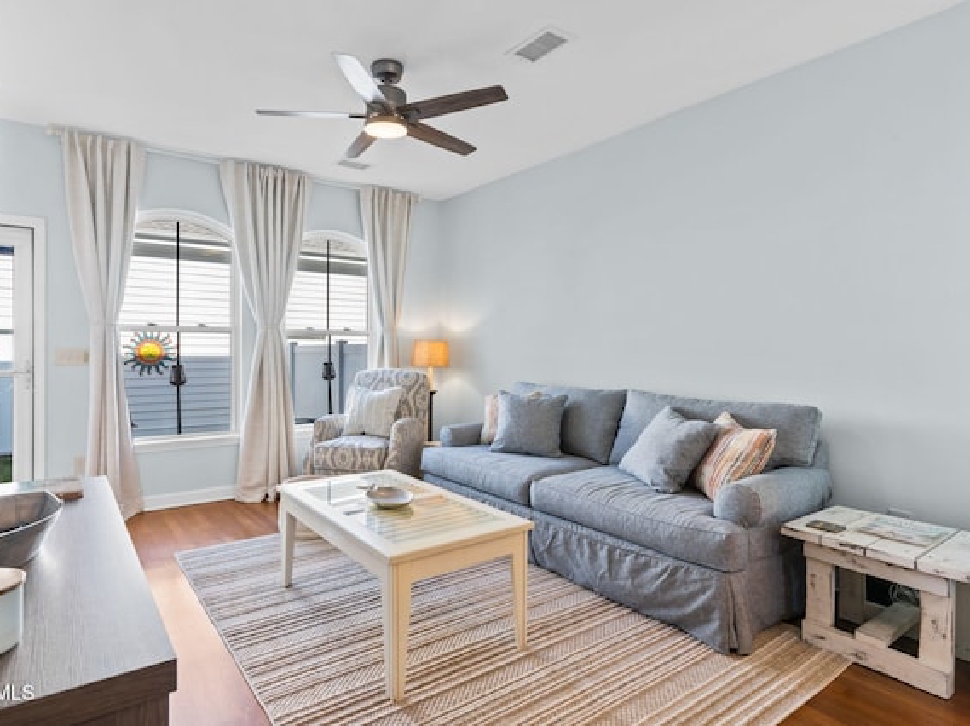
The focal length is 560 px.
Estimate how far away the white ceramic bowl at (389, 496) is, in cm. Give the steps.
Opposite edges: (366, 496), (413, 497)
Real size ≈ 20.7 cm
Size in pixels = √((413 − 366)² + (497 − 496)²) = 47 px
Distance = focal length × real size ÷ size in pixels = 560 × 20.7 ÷ 47 = 246.6 cm
